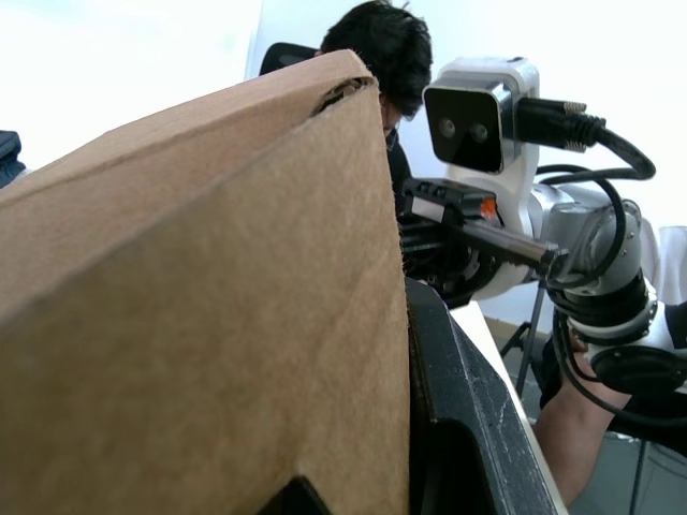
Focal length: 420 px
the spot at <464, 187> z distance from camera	19 cm
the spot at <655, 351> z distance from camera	32 cm
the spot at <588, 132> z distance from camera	16 cm
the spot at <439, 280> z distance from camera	19 cm
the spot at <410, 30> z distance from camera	83 cm
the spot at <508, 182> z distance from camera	19 cm
